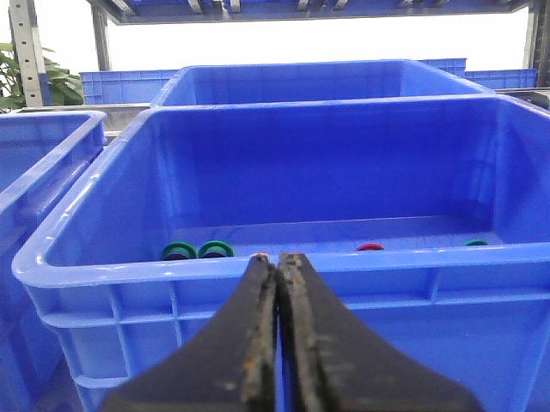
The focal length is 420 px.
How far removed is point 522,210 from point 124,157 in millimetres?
416

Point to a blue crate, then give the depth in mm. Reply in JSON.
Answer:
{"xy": [284, 154], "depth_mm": 513}

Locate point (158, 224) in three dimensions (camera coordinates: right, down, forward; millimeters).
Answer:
(-131, 42, 471)

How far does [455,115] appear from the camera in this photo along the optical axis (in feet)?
1.648

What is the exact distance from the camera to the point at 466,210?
557mm

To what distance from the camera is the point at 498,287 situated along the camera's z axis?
0.223 metres

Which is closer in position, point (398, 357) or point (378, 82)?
point (398, 357)

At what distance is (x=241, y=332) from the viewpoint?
0.246ft

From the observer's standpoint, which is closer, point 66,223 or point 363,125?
point 66,223

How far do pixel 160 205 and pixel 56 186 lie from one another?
0.148 m

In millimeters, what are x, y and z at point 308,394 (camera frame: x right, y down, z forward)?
(5, 32, 66)

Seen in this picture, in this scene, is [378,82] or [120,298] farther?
[378,82]

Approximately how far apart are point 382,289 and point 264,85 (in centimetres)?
63.4

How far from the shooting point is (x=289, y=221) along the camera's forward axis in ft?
1.814

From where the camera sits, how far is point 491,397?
0.872ft

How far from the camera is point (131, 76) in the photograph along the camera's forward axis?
144.0 centimetres

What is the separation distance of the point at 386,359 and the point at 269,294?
3.8 centimetres

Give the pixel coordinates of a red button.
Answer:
(369, 247)

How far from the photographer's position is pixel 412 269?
212 mm
